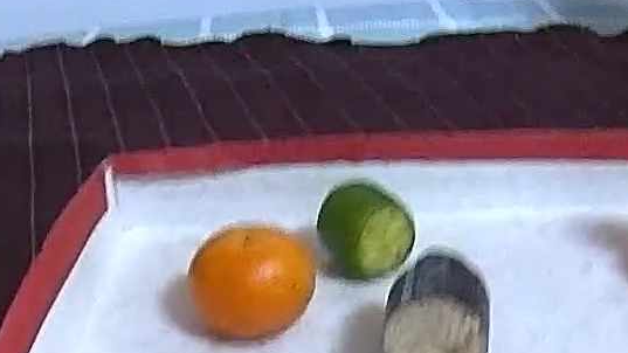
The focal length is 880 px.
### At what distance from the camera does the orange at (252, 276) appear? Roughly is fine. Reply in plain English.
The image puts the orange at (252, 276) at a depth of 11in.

### 4in: is the orange at (252, 276) wider than that? Yes or no?
No.

